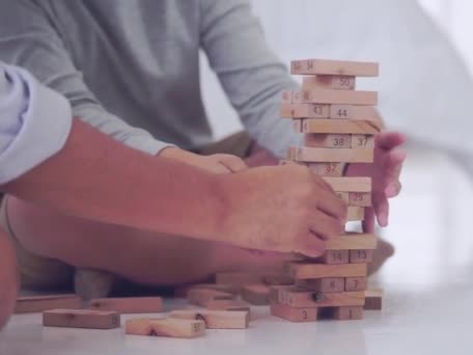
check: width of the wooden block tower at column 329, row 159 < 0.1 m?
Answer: Yep.
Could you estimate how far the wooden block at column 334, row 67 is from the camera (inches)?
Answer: Its depth is about 53.4 in.
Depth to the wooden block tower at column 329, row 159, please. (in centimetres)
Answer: The wooden block tower at column 329, row 159 sits about 135.1 cm away.
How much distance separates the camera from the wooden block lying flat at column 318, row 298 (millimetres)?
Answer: It's 1369 mm away.
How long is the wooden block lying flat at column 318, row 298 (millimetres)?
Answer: I'd say 74 mm.
